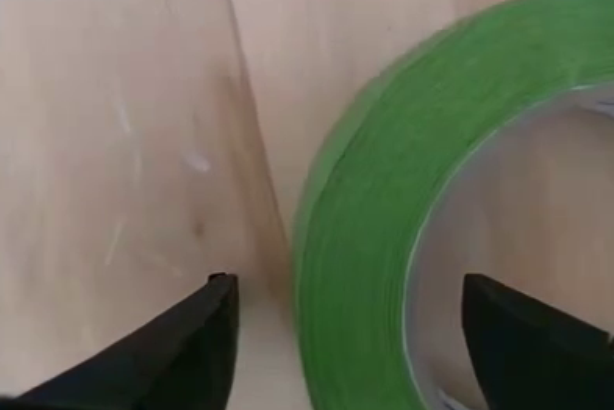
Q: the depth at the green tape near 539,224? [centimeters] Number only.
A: 12.0
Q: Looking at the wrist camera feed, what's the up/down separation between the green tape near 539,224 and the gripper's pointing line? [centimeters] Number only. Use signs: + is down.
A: -1.2
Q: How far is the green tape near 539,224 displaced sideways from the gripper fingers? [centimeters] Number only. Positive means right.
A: +4.5
